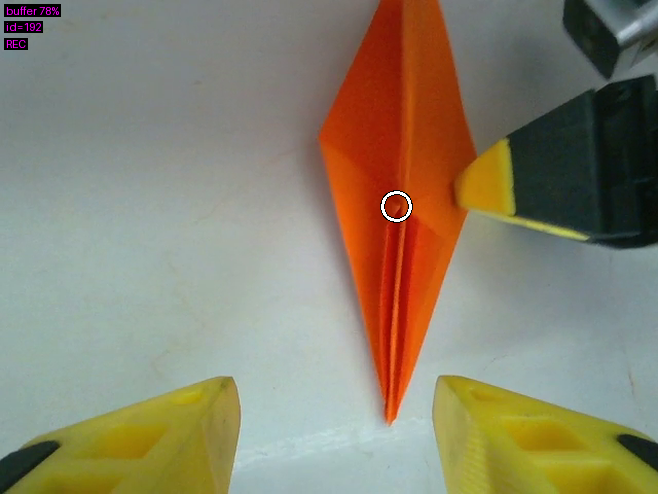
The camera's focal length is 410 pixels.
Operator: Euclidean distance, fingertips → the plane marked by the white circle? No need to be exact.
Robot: 12 centimeters.
